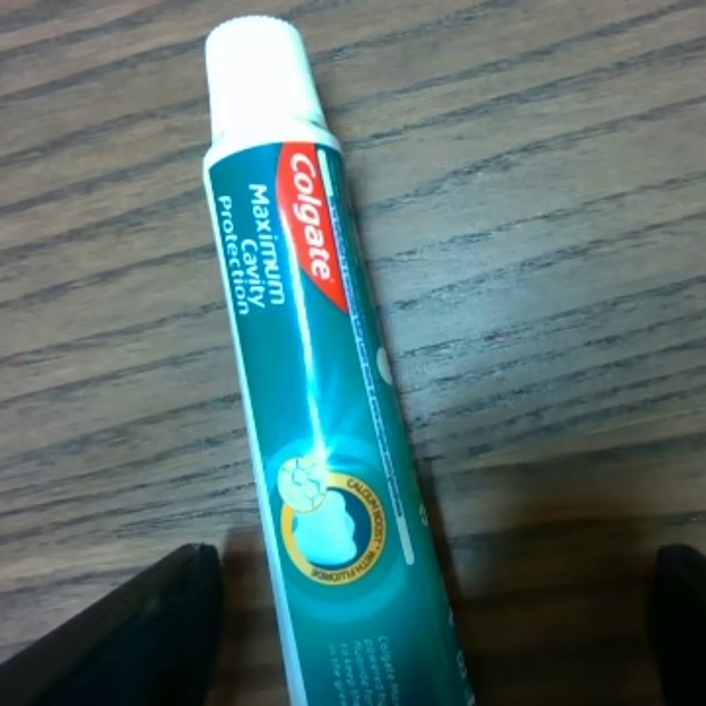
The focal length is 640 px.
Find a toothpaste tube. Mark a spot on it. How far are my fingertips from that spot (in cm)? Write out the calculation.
Where the fingertips would meet: at (424, 584), depth ≈ 9.5 cm
Toothpaste tube: at (367, 636), depth ≈ 8.5 cm
Forward = object depth - fingertip depth = 8.5 - 9.5 = -1.0 cm
Right of the fingertips ≈ -0.8 cm
Down from the fingertips ≈ 0.3 cm
Distance = sqrt(forward^2 + right^2 + down^2) = sqrt((-1.0)^2 + (-0.8)^2 + 0.3^2) = 1.3 cm
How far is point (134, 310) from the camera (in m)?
0.11
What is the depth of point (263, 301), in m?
0.09
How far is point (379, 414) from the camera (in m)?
0.09
